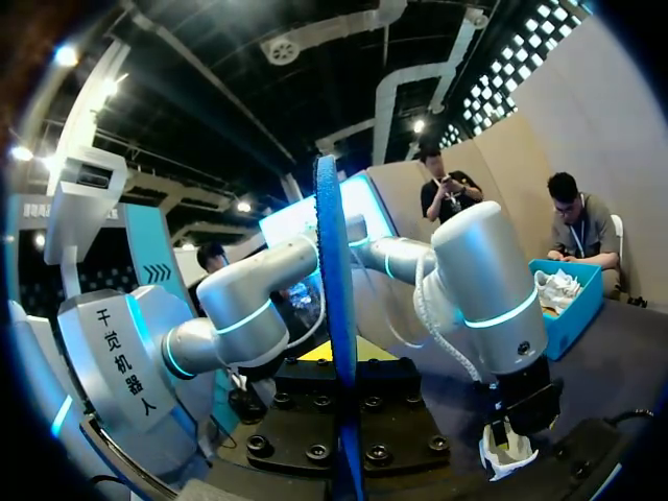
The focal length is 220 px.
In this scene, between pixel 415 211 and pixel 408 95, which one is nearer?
pixel 415 211

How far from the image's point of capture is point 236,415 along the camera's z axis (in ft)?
5.84

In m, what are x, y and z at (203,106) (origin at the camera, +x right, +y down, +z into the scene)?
(-2.349, -2.413, 2.320)

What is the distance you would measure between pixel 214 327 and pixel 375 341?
2.12 metres

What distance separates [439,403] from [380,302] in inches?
61.41

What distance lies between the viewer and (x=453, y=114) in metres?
4.10

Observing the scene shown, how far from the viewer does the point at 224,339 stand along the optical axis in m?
0.31

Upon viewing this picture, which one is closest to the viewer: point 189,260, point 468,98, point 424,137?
point 189,260

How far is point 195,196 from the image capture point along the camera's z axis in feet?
13.20

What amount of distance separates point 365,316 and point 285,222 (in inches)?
47.24

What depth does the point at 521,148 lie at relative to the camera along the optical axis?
159.6 cm

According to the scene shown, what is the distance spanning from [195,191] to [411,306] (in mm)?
4839

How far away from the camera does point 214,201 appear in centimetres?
454.1

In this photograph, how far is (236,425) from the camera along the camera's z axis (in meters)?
1.68

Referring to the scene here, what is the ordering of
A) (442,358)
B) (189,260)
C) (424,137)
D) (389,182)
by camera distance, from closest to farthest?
(442,358)
(389,182)
(189,260)
(424,137)

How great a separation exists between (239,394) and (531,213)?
3.85 meters

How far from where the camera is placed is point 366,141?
499.7 cm

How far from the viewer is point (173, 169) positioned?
3041mm

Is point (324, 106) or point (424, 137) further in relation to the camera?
point (424, 137)

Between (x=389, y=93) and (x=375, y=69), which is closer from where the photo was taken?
(x=375, y=69)

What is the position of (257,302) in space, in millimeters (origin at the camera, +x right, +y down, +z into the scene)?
(-155, 76, 343)

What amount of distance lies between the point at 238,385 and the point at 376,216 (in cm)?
255.7

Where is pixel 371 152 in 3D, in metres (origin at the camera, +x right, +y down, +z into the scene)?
(0.586, -2.772, 5.380)
